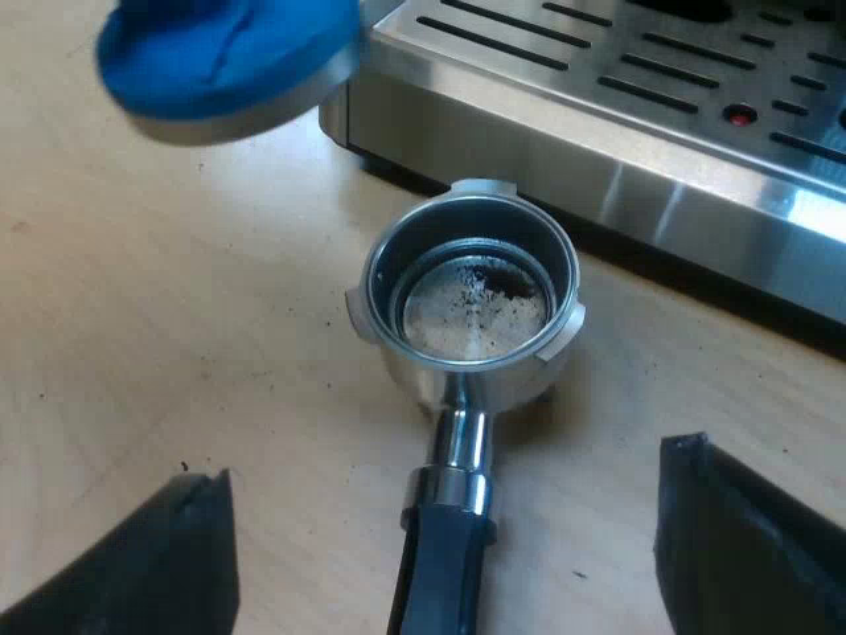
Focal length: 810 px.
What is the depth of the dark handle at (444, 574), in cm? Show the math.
Real size ≈ 2.0 cm
Opposite edges: (401, 567), (480, 580)
Size in pixels = sqrt((480 - 401)^2 + (580 - 567)^2) = 80 px
Distance from the camera = focal length * real size / size in pixels = 810 * 2.0 / 80 = 20.2 cm
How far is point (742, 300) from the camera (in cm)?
27.7
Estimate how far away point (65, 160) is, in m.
0.375
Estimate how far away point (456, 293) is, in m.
0.242
